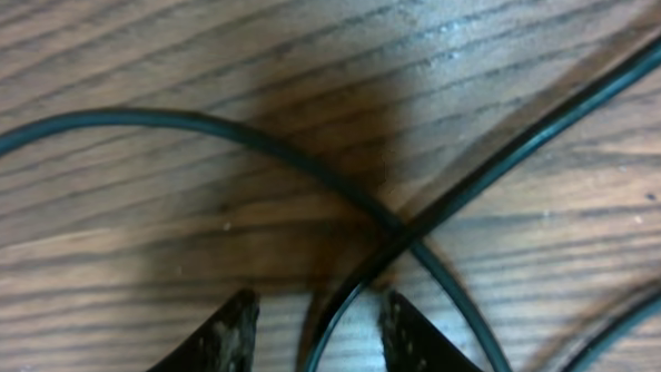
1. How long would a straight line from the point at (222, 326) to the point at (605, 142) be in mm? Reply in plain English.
The Euclidean distance from the point at (222, 326) to the point at (605, 142) measures 94 millimeters.
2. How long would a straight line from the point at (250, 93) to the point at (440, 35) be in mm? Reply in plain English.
The Euclidean distance from the point at (250, 93) to the point at (440, 35) measures 44 millimeters.
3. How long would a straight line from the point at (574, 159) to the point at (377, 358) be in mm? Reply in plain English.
The Euclidean distance from the point at (574, 159) to the point at (377, 358) measures 71 millimeters.
